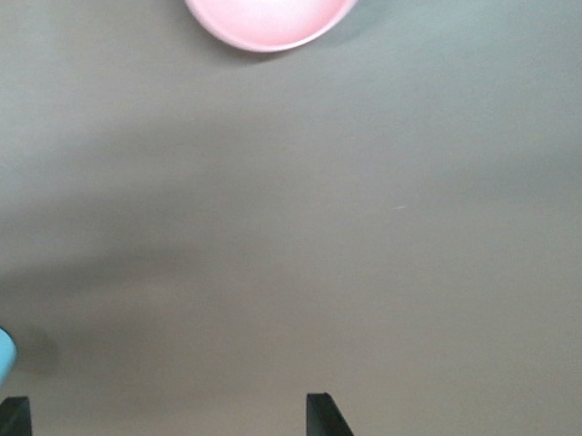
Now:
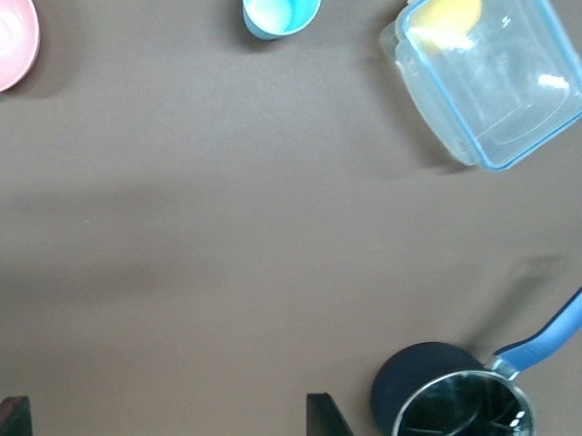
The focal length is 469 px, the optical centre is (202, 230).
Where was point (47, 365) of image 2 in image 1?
[340, 390]
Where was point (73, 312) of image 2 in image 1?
[375, 325]
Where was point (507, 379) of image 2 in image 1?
out of view
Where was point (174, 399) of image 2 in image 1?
[507, 424]
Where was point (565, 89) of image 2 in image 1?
out of view
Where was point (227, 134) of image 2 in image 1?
out of view
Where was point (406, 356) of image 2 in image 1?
out of view
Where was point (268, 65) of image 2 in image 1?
out of view
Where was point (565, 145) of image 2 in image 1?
out of view
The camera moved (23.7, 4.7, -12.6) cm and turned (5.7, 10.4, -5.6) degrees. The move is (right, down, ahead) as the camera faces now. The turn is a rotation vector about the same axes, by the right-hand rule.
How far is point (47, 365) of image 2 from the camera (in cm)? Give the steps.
Same point in image 1: (340, 390)
Lens distortion: small
Corrected for the turn = (340, 390) rotated by (-5.7, -10.4, 5.6) degrees = (237, 447)
Parallax in x = 237 − 47 = 190 px
Pixels from centre = 237 − 202 = 35 px
Depth = (focal length × move right − pixels from centre × move ahead) ÷ parallax = (469 × 23.7 − 35 × (-12.6)) ÷ 190 = (11115.3 − (-441)) ÷ 190 = 11556.3 ÷ 190 = 60.8 cm
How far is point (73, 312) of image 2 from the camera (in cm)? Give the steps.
Same point in image 1: (375, 325)
Lens distortion: small
Corrected for the turn = (375, 325) rotated by (-5.7, -10.4, 5.6) degrees = (275, 381)
Parallax in x = 275 − 73 = 202 px
Pixels from centre = 275 − 202 = 73 px
Depth = (focal length × move right − pixels from centre × move ahead) ÷ parallax = (469 × 23.7 − 73 × (-12.6)) ÷ 202 = (11115.3 − (-919.8)) ÷ 202 = 12035.1 ÷ 202 = 59.6 cm
